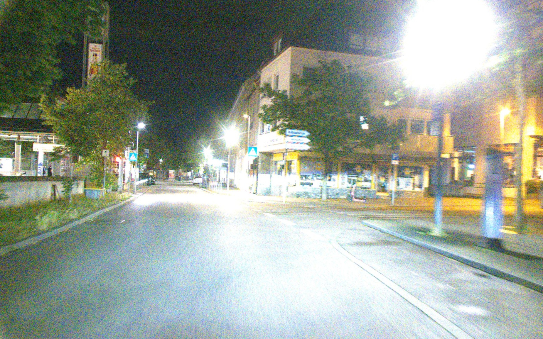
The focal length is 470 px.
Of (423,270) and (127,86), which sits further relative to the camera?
(127,86)

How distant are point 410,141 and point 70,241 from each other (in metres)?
26.6

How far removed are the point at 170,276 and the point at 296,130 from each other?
20.3 meters

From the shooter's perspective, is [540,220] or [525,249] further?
[540,220]

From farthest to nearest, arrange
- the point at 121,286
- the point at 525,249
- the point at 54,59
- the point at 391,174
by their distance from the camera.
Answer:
1. the point at 391,174
2. the point at 54,59
3. the point at 525,249
4. the point at 121,286

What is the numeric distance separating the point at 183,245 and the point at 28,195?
32.4 feet

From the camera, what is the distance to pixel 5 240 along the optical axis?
8.97m

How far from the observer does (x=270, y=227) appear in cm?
1282

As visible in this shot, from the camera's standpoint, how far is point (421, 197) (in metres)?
33.8

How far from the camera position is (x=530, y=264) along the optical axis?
7.50 metres

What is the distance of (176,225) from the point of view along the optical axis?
511 inches

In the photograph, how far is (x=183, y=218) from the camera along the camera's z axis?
15.3 meters

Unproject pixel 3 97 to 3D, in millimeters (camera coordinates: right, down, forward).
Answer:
(-5563, -1436, 9914)

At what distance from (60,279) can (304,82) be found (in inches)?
963

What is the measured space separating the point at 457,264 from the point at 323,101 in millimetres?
21753

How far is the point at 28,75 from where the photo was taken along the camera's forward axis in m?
9.79

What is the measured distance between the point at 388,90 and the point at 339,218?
65.3ft

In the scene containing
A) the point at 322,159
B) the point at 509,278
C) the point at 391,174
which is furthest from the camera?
the point at 391,174

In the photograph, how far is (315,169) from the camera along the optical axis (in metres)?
33.1

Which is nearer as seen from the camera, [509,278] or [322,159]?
[509,278]

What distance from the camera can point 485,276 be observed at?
7089 millimetres

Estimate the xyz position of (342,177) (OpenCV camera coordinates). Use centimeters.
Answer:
(510, 55, 3394)

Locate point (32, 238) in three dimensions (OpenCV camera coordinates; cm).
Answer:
(-473, 131, 946)
